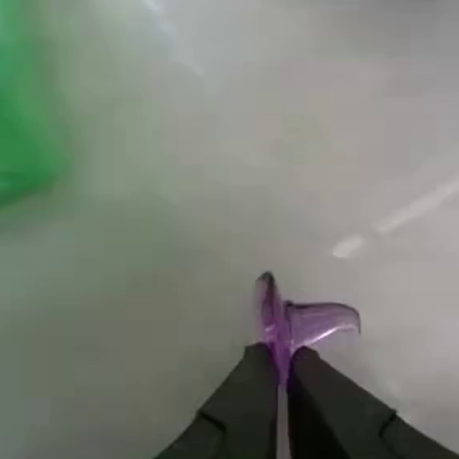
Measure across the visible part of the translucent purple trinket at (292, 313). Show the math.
Real size ≈ 1.9 cm
Edge pixels: (264, 276), (314, 343)
Apparent size = √((314 - 264)² + (343 - 276)²) = 84 px
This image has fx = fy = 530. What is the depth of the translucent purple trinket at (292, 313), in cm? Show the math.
Depth = focal length × real size / apparent size = 530 × 1.9 / 84 = 12.0 cm
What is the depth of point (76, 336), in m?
0.120
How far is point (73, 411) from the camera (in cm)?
11.7
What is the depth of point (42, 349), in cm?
11.9
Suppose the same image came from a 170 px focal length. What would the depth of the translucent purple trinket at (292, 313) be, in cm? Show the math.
Depth = focal length × real size / apparent size = 170 × 1.9 / 84 = 3.8 cm
